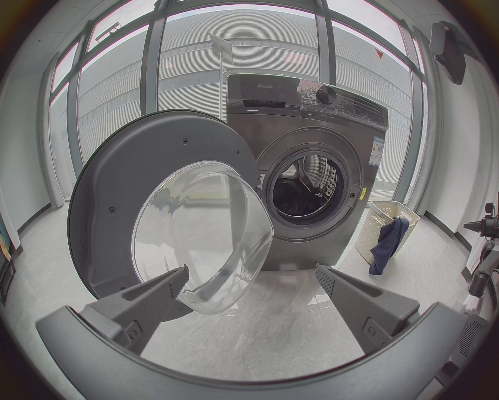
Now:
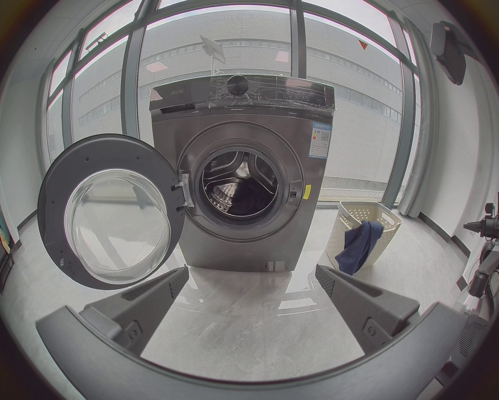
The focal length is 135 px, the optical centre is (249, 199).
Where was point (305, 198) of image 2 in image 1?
[360, 198]
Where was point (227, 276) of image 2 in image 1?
[277, 276]
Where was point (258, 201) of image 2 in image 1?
[311, 201]
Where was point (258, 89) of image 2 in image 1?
[341, 102]
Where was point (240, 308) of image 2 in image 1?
[297, 305]
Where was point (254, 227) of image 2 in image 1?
[316, 226]
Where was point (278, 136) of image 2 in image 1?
[351, 145]
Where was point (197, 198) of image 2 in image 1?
[269, 199]
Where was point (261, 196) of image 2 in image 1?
[312, 197]
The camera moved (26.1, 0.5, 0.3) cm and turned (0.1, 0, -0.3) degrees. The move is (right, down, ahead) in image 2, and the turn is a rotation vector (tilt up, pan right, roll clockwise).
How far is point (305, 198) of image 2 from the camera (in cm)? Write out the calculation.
Match in image 1: (360, 198)
Lens distortion: too large to triangulate
Estimated depth ≈ 46.0 cm
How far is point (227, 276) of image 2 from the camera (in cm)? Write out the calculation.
Match in image 1: (277, 276)
Lens distortion: too large to triangulate
Estimated depth ≈ 64.7 cm
